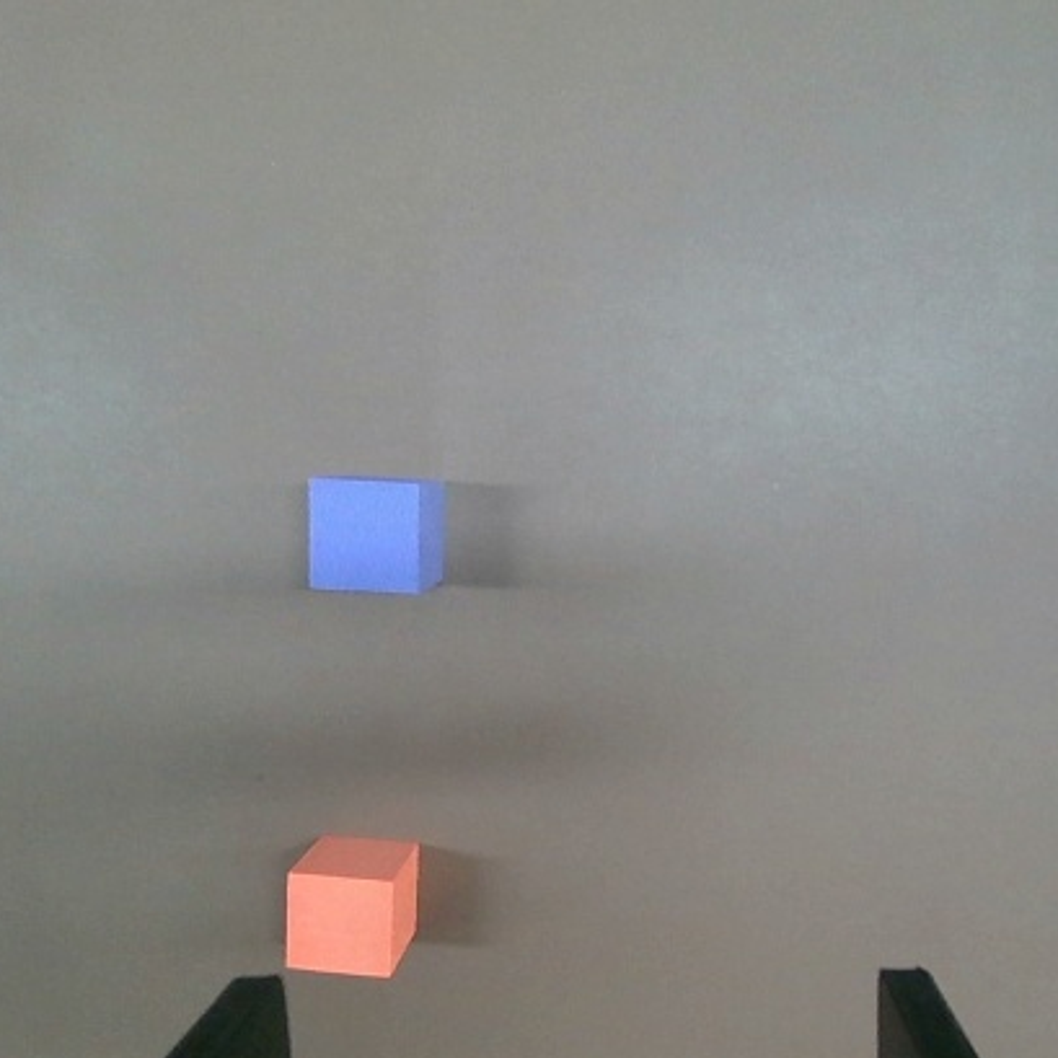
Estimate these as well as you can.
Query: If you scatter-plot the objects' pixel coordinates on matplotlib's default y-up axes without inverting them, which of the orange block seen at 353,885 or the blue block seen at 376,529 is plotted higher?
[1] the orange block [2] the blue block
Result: [1]
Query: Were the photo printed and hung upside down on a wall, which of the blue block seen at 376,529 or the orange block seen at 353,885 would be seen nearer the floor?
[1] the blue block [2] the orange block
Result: [1]
